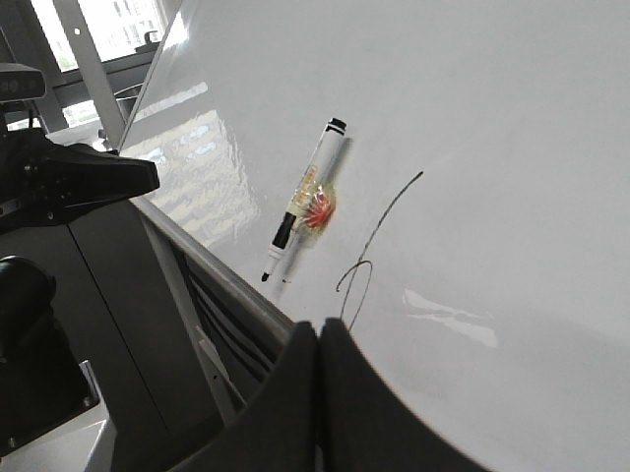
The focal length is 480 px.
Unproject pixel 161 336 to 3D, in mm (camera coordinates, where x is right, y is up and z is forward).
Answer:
(-385, -272, 1186)

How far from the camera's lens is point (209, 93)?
642 millimetres

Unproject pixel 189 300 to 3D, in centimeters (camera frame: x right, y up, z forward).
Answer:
(-27.7, -16.0, 103.2)

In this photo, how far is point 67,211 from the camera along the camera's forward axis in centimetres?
36.5

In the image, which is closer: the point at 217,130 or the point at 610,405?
the point at 610,405

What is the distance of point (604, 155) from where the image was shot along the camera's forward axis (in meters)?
0.23

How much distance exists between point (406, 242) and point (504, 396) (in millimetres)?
109

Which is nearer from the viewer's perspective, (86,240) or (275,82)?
(275,82)

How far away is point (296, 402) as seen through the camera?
7.7cm

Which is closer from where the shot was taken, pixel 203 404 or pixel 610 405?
pixel 610 405

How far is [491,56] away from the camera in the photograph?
0.989 ft

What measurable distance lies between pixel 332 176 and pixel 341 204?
2.9 centimetres

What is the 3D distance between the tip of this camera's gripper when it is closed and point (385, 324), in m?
0.19

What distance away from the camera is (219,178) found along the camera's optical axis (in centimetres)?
54.7

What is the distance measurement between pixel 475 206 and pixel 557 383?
0.10m

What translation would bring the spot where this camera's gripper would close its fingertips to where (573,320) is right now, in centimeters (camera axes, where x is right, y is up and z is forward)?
(11.5, -1.1, 10.4)

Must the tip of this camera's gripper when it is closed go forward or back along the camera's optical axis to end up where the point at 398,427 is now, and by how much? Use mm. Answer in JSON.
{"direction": "back", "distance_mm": 48}

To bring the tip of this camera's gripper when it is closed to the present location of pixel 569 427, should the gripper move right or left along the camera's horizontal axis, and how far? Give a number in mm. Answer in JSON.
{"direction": "right", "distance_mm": 107}

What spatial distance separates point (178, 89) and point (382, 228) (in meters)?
0.52

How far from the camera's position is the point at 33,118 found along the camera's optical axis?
38.8 centimetres

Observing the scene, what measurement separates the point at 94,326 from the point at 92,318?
0.02 m

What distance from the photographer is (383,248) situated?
0.32 meters

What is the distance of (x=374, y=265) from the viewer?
323 millimetres

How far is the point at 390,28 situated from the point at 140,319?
97.9cm

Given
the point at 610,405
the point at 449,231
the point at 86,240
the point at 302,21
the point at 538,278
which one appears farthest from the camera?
the point at 86,240

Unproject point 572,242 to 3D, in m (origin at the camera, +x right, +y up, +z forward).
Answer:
(0.121, -0.008, 0.231)

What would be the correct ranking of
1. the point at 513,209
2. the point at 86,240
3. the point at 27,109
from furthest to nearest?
the point at 86,240
the point at 27,109
the point at 513,209
